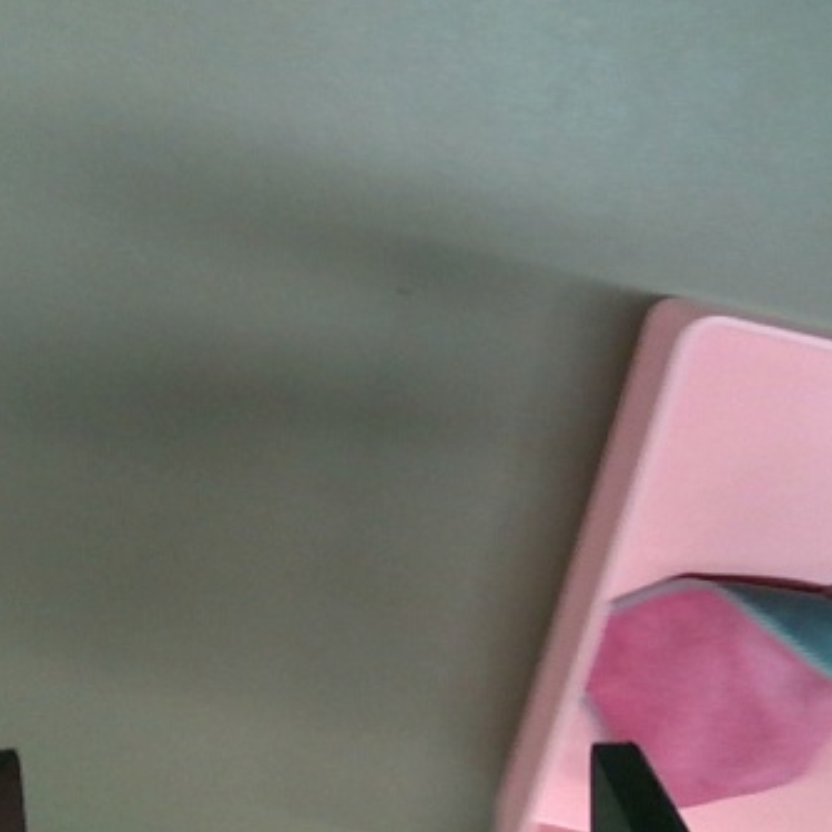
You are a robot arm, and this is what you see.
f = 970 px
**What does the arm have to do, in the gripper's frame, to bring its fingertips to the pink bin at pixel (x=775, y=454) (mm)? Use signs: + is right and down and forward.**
209, -3, 304

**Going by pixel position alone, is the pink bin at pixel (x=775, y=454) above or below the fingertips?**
above

